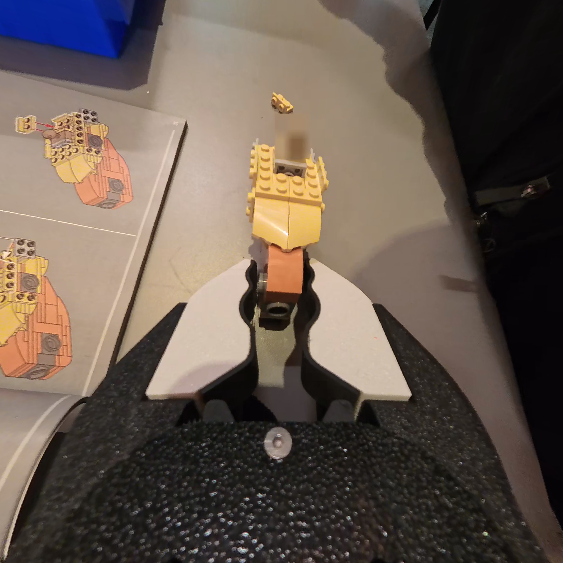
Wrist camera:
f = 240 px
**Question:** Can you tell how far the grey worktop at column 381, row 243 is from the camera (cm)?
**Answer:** 17.6 cm.

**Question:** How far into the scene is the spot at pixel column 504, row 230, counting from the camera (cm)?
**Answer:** 17.6 cm.

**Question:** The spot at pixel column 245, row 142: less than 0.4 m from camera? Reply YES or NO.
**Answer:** YES.

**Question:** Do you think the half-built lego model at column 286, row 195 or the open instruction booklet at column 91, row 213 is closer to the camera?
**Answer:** The half-built lego model.

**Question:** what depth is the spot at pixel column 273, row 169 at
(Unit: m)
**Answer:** 0.120 m.

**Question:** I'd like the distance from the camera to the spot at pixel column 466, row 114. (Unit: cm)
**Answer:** 20.9 cm.

